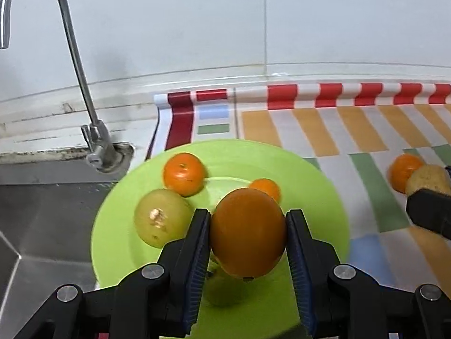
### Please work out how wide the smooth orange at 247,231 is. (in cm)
Something like 3.0cm.

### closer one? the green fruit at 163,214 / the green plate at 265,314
That would be the green plate.

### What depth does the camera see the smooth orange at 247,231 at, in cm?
It's about 10.4cm away.

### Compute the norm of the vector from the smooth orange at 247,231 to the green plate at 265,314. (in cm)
Somewhere around 10.9cm.

